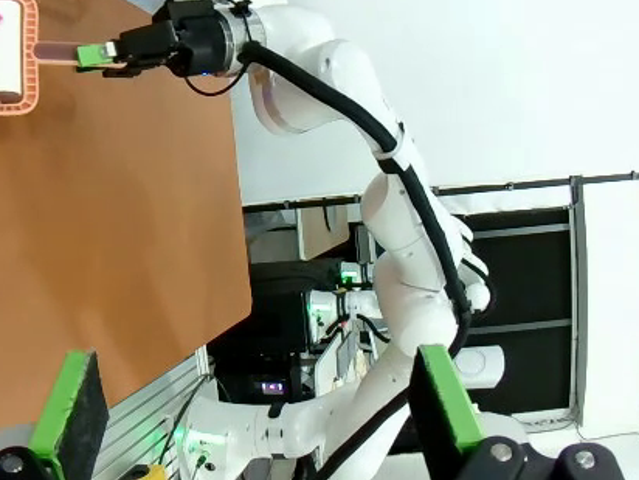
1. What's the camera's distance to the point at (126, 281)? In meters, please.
0.75 m
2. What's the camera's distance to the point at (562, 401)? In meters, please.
3.46 m
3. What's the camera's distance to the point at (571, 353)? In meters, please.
3.41 m
